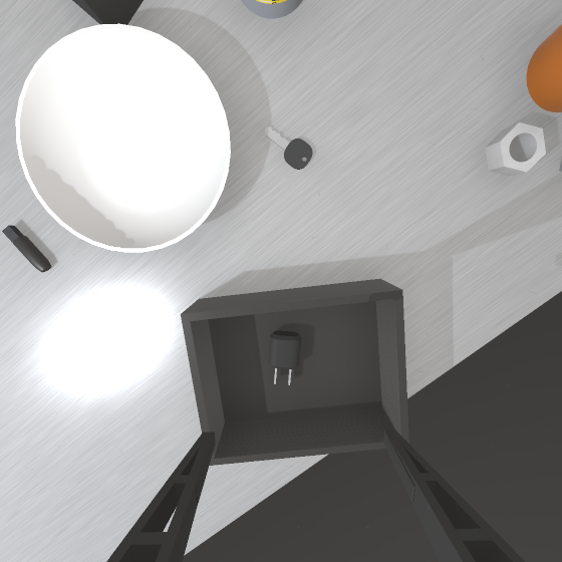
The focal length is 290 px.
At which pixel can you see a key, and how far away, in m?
[292, 149], 0.234 m

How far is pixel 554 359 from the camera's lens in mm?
422

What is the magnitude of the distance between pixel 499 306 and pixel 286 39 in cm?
28.4

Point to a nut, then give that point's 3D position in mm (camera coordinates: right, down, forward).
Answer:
(526, 147), at (193, -105, 230)

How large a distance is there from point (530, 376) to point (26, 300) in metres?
0.625

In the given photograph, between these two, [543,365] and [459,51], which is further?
[543,365]

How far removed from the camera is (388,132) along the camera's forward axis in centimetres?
23.5

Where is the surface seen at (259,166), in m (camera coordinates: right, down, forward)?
(-0.018, -0.094, 0.240)

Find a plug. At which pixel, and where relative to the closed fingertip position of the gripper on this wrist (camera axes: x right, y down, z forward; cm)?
(284,351), offset (-0.6, -1.4, 10.9)

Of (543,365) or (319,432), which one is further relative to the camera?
(543,365)

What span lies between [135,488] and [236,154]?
33.6 centimetres

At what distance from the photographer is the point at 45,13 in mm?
221

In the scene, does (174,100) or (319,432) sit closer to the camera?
(174,100)

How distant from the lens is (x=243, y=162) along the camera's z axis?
239mm

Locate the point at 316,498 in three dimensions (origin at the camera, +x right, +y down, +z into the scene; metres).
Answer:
(0.062, 0.376, 0.505)

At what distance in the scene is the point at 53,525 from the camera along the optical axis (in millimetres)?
302

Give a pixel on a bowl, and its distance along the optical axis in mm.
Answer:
(122, 137), 233 mm

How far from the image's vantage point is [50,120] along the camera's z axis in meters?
0.218

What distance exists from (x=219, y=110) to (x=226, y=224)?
0.273 feet

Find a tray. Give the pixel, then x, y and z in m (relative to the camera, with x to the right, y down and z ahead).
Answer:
[326, 383], at (0.042, 0.095, 0.270)

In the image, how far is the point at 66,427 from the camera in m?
0.282

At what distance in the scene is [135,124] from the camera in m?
0.231
